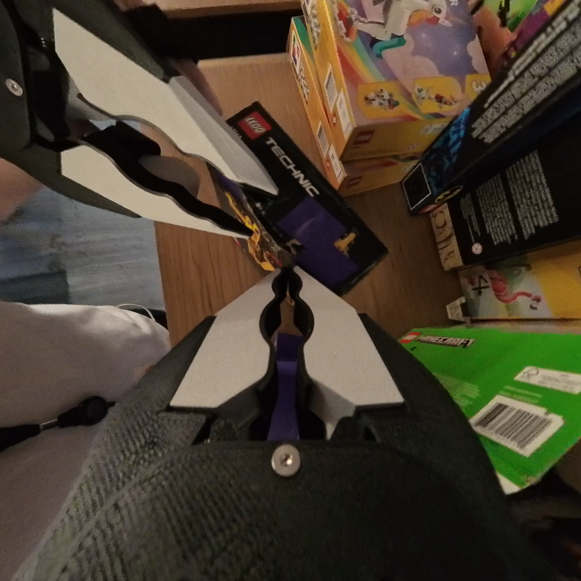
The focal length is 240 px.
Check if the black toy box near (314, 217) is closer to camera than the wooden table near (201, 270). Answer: yes
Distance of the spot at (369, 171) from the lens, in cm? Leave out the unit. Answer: 25.6
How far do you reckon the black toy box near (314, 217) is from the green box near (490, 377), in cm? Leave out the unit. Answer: 14.1
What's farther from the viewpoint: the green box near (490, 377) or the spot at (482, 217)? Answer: spot at (482, 217)
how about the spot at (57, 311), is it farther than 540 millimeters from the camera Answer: no
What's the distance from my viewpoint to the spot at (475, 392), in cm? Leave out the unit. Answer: 14.2
